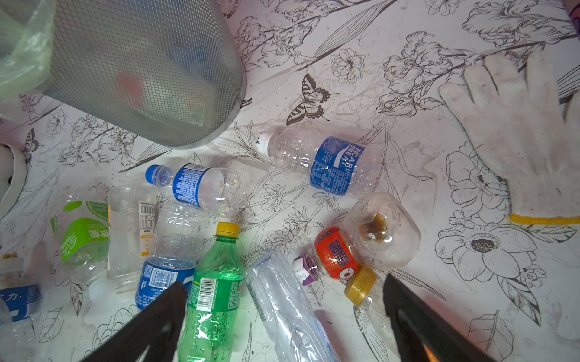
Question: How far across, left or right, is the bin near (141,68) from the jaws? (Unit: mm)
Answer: 143mm left.

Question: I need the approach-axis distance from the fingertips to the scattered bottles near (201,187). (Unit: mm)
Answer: Roughly 169mm.

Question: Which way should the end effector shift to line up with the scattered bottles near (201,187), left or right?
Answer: Left.

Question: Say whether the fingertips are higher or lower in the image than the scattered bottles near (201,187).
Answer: Lower.

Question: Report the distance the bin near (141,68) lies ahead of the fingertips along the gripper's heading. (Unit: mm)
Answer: Roughly 161mm.

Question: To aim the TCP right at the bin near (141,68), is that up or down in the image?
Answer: Up.

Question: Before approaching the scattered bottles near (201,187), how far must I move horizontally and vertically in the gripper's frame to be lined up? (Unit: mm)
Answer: 110mm left, 42mm down.

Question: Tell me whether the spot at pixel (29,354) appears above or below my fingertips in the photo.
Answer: Below.

